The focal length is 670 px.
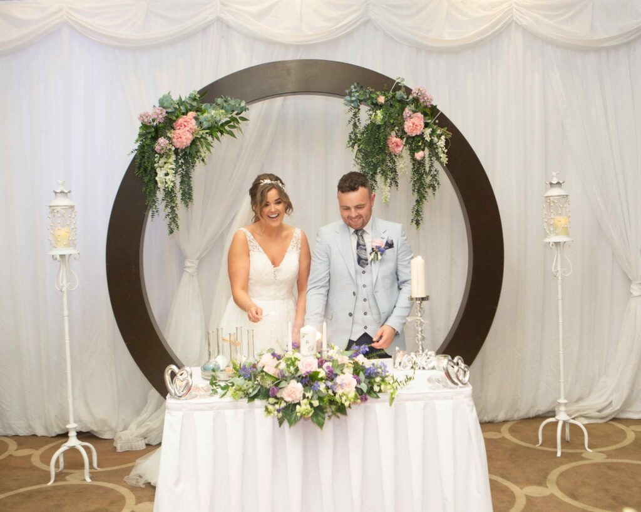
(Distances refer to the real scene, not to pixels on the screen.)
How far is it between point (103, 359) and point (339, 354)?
2482 millimetres

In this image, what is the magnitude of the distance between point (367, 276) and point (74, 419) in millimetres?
2375

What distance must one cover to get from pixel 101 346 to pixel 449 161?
2618mm

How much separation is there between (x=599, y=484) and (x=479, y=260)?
1.44 metres

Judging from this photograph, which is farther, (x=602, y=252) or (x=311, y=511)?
(x=602, y=252)

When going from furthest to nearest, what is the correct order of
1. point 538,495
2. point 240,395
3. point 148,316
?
point 148,316 → point 538,495 → point 240,395

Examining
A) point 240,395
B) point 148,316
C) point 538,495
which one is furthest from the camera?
point 148,316

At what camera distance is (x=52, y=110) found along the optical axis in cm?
447

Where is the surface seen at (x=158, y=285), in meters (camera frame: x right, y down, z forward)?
(-1.11, 0.20, 4.54)

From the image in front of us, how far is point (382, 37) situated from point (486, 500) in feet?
10.2

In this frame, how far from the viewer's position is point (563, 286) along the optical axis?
470 centimetres

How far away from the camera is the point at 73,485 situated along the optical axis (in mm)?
3713

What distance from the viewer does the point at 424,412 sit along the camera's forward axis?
2.59 meters

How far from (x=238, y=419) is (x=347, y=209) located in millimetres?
1341

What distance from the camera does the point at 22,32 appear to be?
438 cm

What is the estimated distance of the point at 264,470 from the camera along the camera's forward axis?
2.52m

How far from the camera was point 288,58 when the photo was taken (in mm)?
4449

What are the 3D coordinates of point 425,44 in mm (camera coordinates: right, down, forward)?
(706, -1428, 4477)

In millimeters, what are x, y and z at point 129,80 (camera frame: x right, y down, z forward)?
(-1268, -1166, 4410)

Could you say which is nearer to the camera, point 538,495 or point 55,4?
point 538,495

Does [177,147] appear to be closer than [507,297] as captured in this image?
Yes

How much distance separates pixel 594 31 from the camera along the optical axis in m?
4.59

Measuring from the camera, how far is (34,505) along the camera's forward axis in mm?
3449
